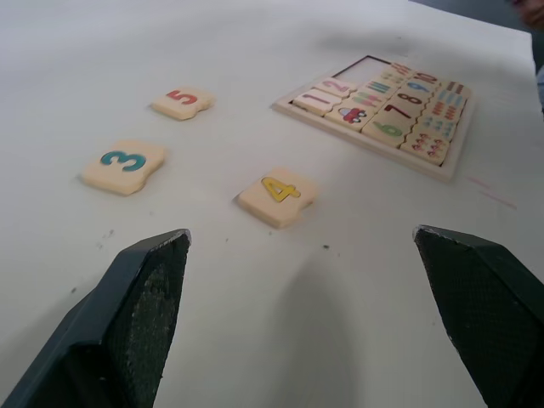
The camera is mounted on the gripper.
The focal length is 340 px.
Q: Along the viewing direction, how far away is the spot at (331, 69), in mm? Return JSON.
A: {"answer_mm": 314}
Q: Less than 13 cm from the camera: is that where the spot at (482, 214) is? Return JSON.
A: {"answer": false}
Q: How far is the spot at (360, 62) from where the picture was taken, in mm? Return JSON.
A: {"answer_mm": 350}
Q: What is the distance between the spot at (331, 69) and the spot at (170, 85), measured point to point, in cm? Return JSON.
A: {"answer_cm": 15.8}
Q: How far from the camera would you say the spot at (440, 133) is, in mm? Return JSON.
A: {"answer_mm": 244}
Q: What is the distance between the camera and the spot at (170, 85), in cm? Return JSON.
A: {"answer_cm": 23.1}
